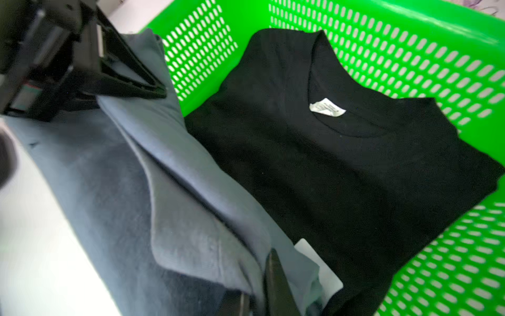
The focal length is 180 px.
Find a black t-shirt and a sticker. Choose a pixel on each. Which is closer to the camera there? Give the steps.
Black t-shirt: at (363, 181), depth ≈ 18.2 cm
Sticker: at (325, 107), depth ≈ 21.2 cm
Compare the depths: 18.2 < 21.2
Closer to the camera: black t-shirt
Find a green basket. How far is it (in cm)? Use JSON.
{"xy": [428, 47], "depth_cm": 15.3}
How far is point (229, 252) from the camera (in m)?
0.075
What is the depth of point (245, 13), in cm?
25.7
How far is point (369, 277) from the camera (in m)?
0.157
